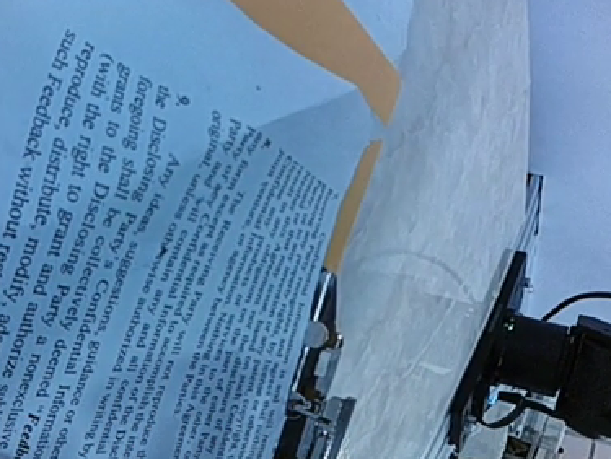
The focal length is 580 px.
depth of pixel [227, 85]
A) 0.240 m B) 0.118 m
B

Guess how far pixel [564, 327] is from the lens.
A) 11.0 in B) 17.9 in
B

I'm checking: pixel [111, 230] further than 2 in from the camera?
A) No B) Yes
B

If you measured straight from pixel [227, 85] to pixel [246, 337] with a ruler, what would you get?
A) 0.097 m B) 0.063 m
B

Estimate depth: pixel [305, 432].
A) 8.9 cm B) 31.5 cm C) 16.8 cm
C

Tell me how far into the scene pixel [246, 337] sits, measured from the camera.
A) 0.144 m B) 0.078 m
A

